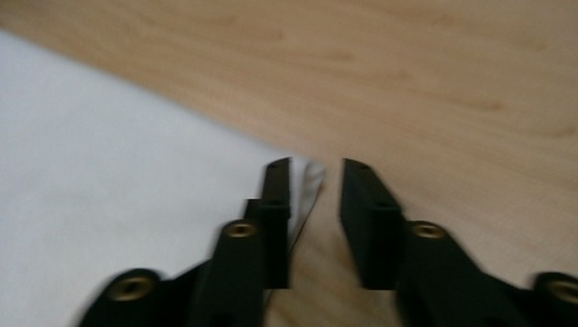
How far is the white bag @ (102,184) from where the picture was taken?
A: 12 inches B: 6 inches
B
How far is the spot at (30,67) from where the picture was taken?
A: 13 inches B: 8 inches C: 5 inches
B
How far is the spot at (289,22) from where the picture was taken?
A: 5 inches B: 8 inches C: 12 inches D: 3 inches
B
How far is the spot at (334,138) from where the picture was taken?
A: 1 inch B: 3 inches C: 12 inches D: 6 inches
D
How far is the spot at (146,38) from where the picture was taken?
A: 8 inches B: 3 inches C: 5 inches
A
